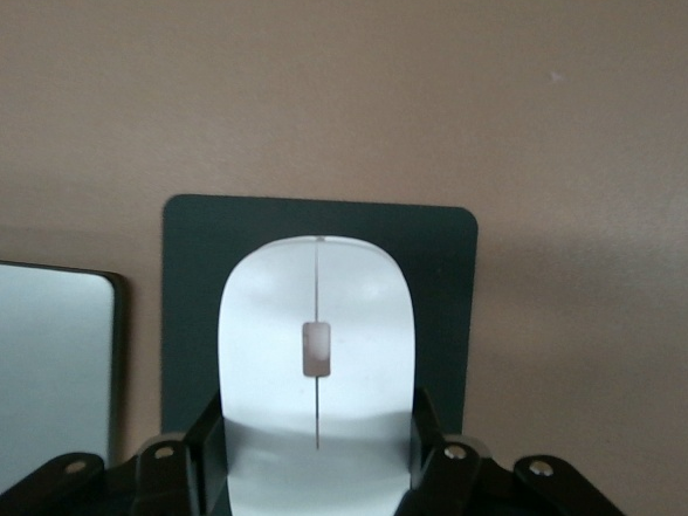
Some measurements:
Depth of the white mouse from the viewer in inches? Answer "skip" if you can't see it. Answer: Close to 4.9 inches.
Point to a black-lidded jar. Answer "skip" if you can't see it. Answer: skip
